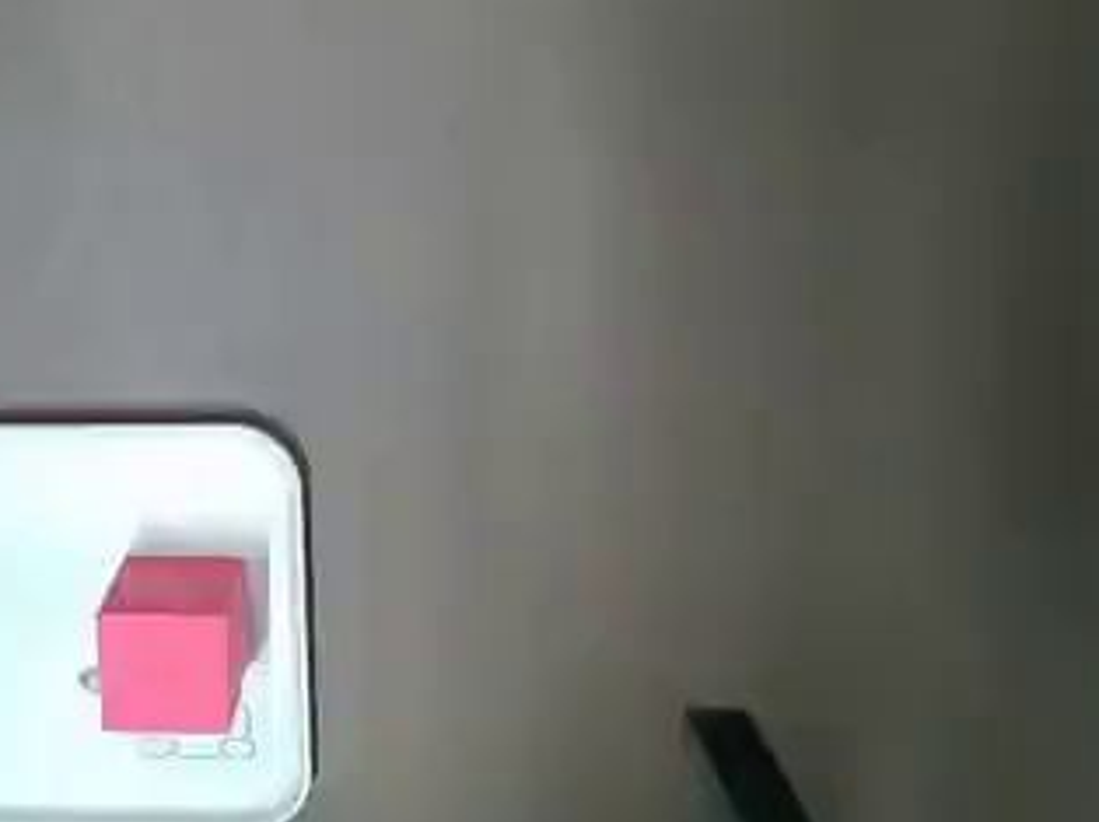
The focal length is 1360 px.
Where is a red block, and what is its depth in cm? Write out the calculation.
Position in the image: (169, 652)
Endpoints: (175, 557), (175, 736)
Size in the image = 736 − 557 = 179 px
Physical size ≈ 8.3 cm
Distance from the camera = focal length × physical size / size in the image = 1360 × 8.3 / 179 = 63.1 cm
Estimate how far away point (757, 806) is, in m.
0.118
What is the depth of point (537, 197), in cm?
62.1
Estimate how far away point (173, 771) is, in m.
0.695
